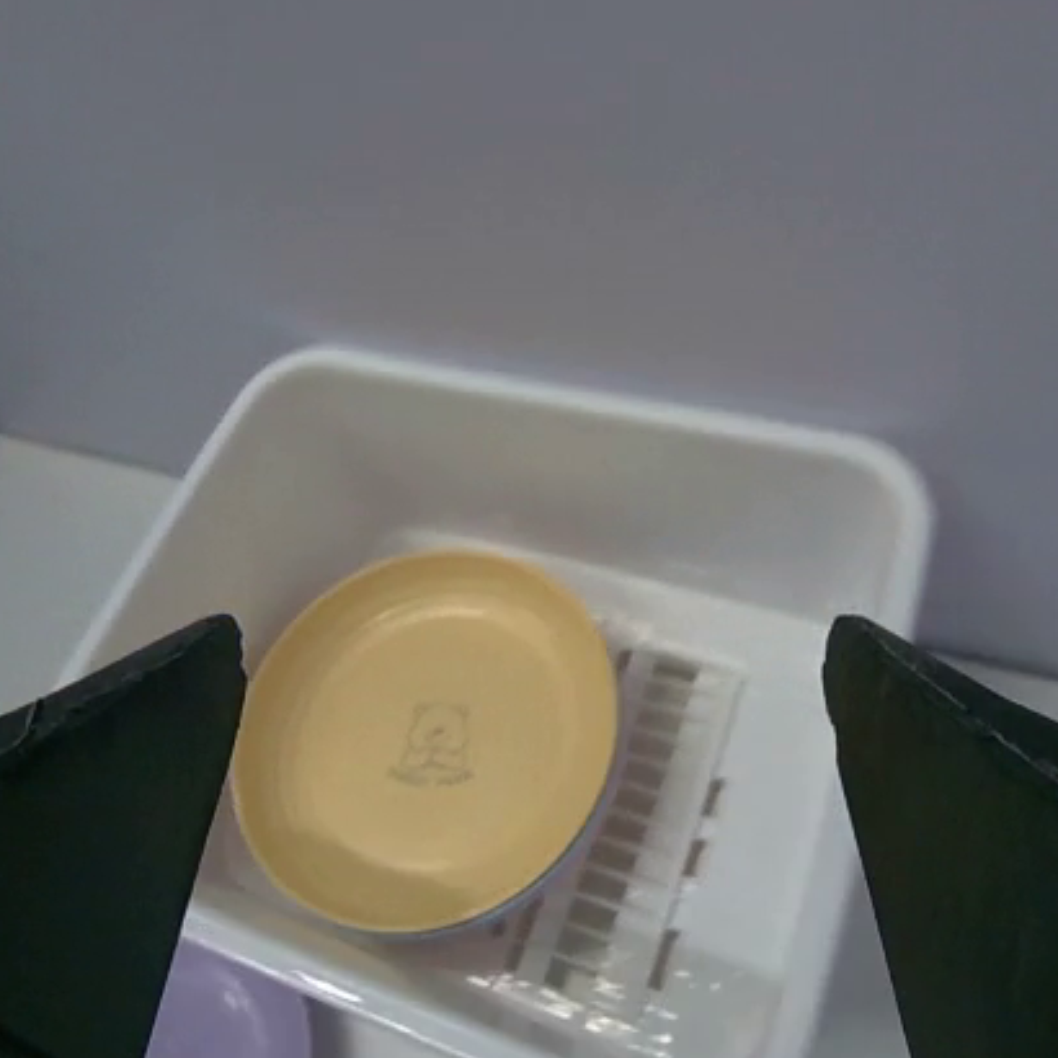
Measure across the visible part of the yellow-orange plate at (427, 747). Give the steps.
Actual size ≈ 19.4 cm
Edges: (424, 556), (424, 932)
Apparent size = 932 − 556 = 376 px
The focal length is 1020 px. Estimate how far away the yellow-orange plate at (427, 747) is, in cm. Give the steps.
Distance from the camera = focal length × actual size / apparent size = 1020 × 19.4 / 376 = 52.6 cm
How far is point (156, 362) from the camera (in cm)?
59.9
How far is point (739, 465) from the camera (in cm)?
46.0
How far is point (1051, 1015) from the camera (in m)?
0.079
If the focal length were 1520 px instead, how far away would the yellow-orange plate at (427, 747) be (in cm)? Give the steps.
Distance from the camera = focal length × actual size / apparent size = 1520 × 19.4 / 376 = 78.4 cm
